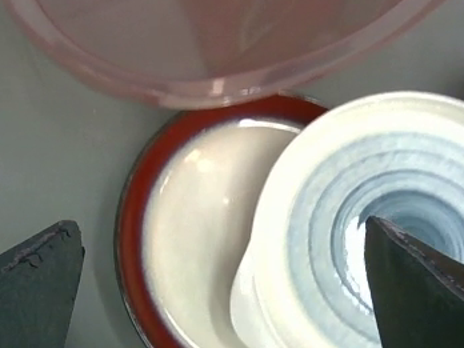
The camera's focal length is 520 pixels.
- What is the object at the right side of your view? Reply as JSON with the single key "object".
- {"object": "white dish with blue-grey rings"}
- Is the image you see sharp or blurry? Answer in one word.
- Blurry
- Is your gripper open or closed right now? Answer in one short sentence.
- My gripper is open.
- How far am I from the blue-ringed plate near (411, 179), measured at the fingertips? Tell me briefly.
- roughly 20.5 cm
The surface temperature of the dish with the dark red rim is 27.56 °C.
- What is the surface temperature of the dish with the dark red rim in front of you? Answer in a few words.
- 27.56 °C
